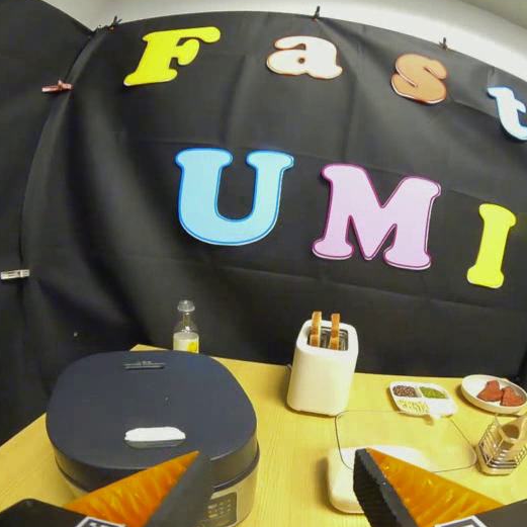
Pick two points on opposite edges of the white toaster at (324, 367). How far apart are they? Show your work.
True size ≈ 12.0 cm
Opposite edges: (292, 362), (353, 372)
Apparent size = √((353 − 292)² + (372 − 362)²) = 62 px
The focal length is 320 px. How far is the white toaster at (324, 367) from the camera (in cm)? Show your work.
Depth = focal length × true size ÷ apparent size = 320 × 12.0 ÷ 62 = 61.9 cm
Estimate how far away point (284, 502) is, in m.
0.380
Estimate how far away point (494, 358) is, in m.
0.874
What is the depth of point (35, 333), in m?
0.820
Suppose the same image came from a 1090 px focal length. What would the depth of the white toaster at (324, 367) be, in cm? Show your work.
Depth = focal length × true size ÷ apparent size = 1090 × 12.0 ÷ 62 = 211.0 cm
